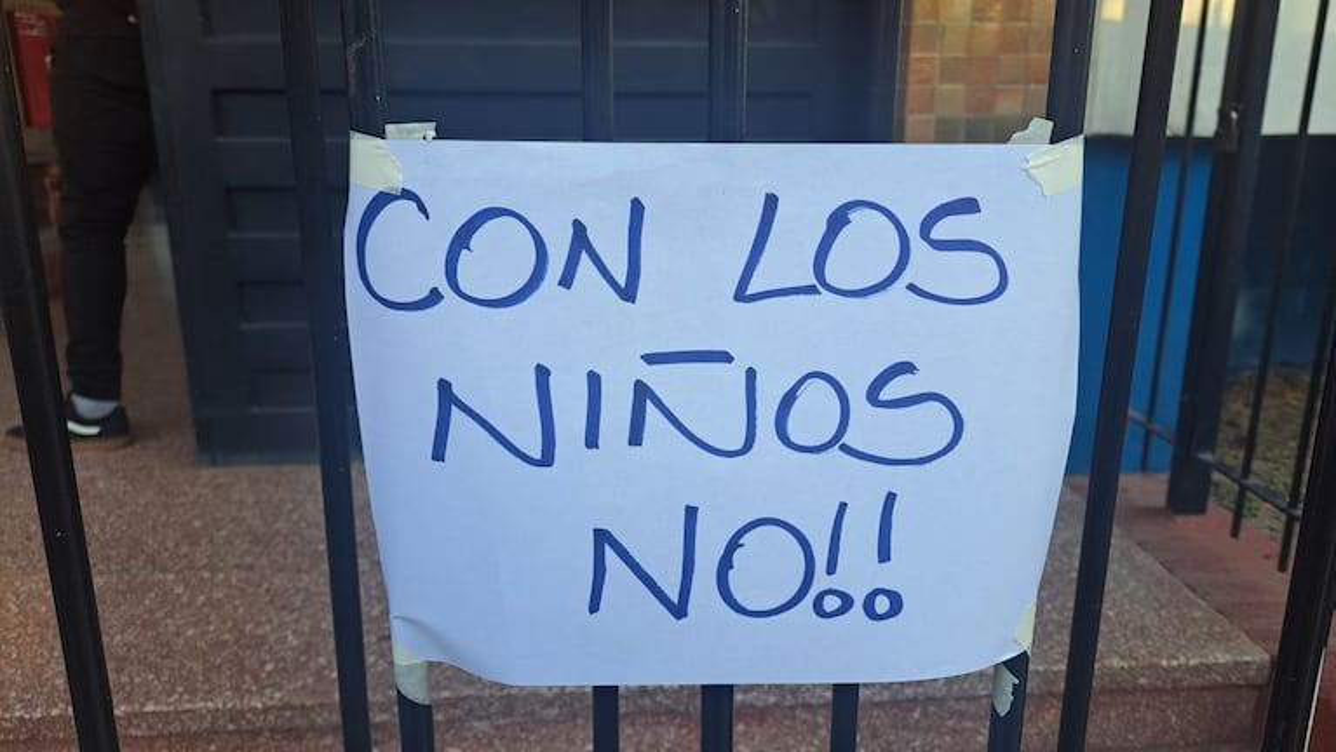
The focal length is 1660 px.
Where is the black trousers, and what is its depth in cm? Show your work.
Location: (100, 192)
Endpoints: (96, 397), (103, 39)
Size in the image = sqrt((103 - 96)^2 + (397 - 39)^2) = 358 px
Actual size: about 76.0 cm
Distance from the camera = focal length * actual size / size in the image = 1660 * 76.0 / 358 = 352.4 cm
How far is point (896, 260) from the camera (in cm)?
209.4
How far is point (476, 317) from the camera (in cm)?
208.7
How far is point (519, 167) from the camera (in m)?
2.06
